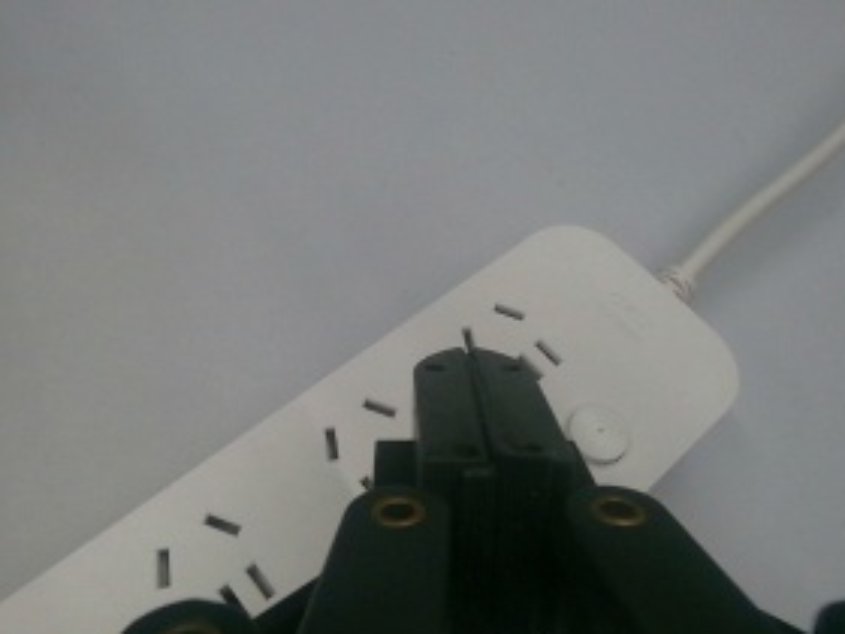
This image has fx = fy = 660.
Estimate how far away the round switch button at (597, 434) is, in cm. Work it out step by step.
Actual size ≈ 1.4 cm
Opposite edges: (578, 408), (616, 459)
Size in pixels = √((616 - 578)² + (459 - 408)²) = 64 px
Distance from the camera = focal length · actual size / size in pixels = 660 · 1.4 / 64 = 14.4 cm
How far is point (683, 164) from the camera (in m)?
0.237
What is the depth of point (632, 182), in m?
0.231
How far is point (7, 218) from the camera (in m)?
0.203
